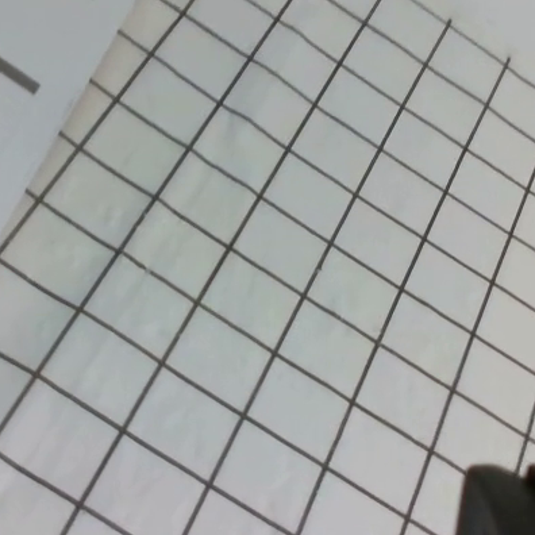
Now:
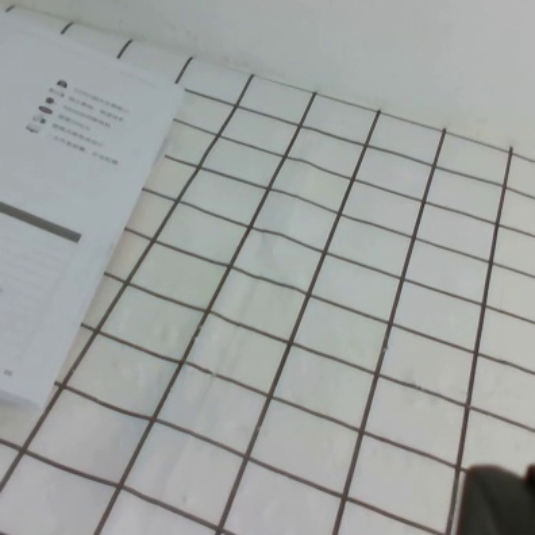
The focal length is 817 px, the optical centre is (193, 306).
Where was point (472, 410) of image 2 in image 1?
[381, 347]
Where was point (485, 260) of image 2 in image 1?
[441, 188]
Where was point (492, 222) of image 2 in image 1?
[461, 145]
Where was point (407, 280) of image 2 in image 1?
[360, 197]
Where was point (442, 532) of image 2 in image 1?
[321, 462]
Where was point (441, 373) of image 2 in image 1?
[363, 305]
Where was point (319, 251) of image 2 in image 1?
[282, 147]
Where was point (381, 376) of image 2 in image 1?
[307, 298]
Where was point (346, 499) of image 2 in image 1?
[245, 417]
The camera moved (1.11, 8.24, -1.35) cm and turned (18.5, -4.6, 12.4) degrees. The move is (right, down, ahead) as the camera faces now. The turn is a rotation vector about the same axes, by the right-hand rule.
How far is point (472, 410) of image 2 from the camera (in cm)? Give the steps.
In image 1: (381, 347)
Lens distortion: small
Without the rotation = (381, 347) rotated by (-18.5, 4.6, -12.4) degrees = (501, 573)
Parallax in y = 573 - 410 = 163 px
Pixels from centre = 573 - 306 = 267 px
Depth = (focal length × move down - pixels from centre × move ahead) / parallax = (817 × 8.24 - 267 × (-1.35)) / 163 = (6732.08 - (-360.45)) / 163 = 7092.53 / 163 = 43.5 cm
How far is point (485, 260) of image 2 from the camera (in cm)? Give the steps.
In image 1: (441, 188)
Lens distortion: small
Without the rotation = (441, 188) rotated by (-18.5, 4.6, -12.4) degrees = (510, 393)
Parallax in y = 393 - 260 = 133 px
Pixels from centre = 393 - 306 = 87 px
Depth = (focal length × move down - pixels from centre × move ahead) / parallax = (817 × 8.24 - 87 × (-1.35)) / 133 = (6732.08 - (-117.45)) / 133 = 6849.53 / 133 = 51.5 cm
